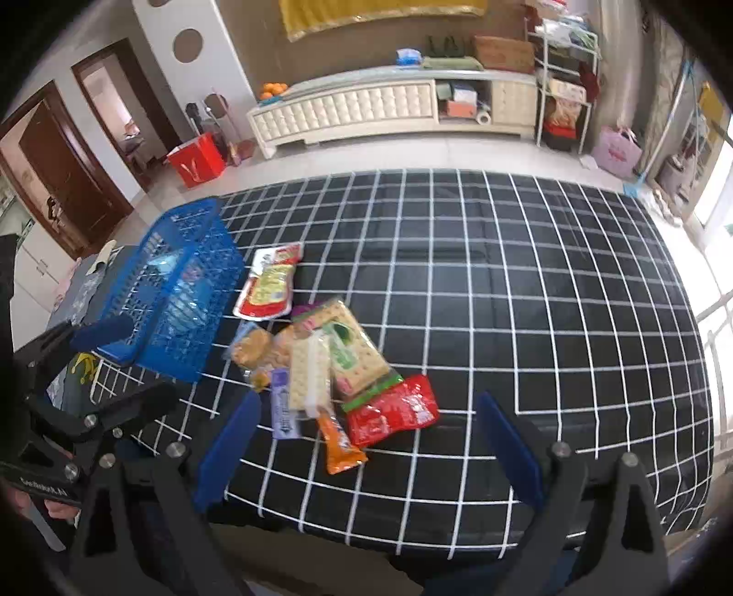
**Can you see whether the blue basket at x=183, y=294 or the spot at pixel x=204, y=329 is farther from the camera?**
The spot at pixel x=204, y=329 is farther.

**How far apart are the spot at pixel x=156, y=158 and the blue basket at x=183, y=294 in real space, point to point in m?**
Looks like 4.472 metres.

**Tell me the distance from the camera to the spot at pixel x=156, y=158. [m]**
Somewhere near 2.806 metres.

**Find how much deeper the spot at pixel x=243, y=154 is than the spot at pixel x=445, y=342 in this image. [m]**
It's 1.468 metres farther away.

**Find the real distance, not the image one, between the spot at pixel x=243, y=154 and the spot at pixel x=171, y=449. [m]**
That's roughly 2.317 metres.

